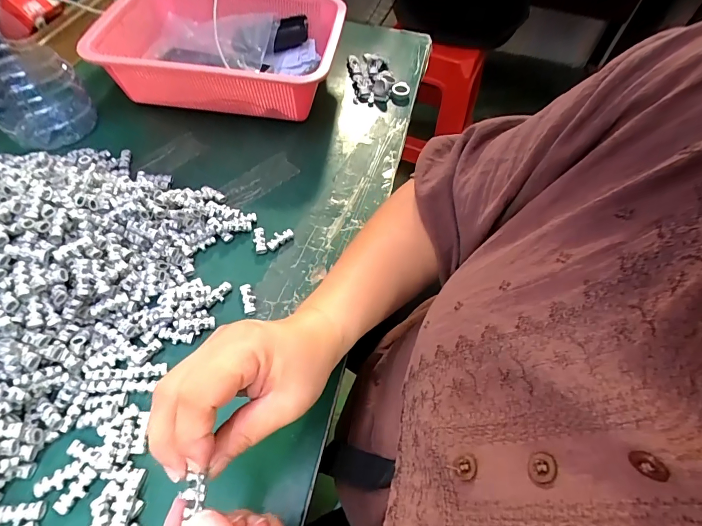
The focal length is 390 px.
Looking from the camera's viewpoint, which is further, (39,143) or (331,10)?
(331,10)

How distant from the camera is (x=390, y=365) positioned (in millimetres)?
393

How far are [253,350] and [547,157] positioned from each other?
7.91 inches

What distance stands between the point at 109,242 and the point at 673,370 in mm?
409

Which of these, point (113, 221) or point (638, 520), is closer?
point (638, 520)

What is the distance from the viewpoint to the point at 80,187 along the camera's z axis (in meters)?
0.392

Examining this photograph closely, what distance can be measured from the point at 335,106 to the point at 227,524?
1.664 ft

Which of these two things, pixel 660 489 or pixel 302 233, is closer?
pixel 660 489

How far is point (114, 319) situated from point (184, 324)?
0.066 metres

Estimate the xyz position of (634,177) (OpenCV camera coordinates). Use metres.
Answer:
(0.139, -0.042, 0.190)

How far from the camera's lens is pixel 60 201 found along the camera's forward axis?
0.348 m

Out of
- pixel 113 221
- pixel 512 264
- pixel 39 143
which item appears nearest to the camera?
pixel 512 264

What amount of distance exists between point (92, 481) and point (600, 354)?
1.117 ft

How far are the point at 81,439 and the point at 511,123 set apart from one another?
0.428 meters

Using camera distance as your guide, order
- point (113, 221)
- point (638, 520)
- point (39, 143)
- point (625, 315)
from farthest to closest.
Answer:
point (39, 143), point (113, 221), point (625, 315), point (638, 520)

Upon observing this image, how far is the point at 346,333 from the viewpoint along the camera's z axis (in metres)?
0.262

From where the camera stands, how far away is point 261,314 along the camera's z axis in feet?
1.202

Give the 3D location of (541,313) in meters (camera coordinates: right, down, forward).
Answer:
(0.099, 0.026, 0.202)

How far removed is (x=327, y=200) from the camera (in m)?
0.449

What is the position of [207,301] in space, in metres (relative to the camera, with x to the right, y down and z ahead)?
(-0.134, 0.036, 0.362)

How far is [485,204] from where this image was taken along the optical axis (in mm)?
276

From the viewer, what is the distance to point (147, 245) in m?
0.372

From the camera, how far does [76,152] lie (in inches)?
17.91
